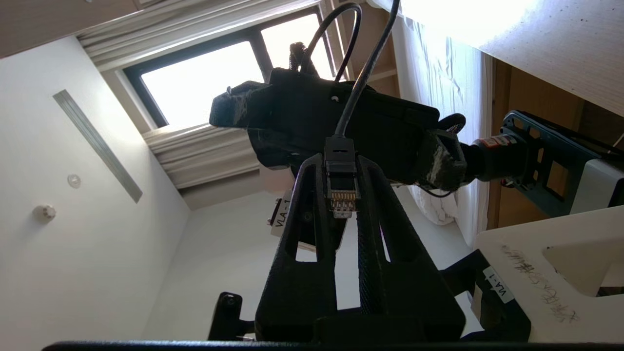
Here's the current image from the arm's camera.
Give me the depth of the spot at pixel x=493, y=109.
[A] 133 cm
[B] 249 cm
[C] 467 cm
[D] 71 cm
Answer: A
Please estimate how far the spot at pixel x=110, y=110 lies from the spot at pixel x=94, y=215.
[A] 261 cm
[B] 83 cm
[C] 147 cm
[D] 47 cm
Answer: B
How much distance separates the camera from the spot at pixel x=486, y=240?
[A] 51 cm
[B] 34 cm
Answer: B
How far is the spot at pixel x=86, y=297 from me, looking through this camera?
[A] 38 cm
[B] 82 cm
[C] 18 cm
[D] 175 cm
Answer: D
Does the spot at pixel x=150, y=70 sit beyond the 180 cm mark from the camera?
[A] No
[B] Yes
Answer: B
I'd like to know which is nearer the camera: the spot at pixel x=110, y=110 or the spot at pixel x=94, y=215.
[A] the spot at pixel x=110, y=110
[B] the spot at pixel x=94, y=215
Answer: B
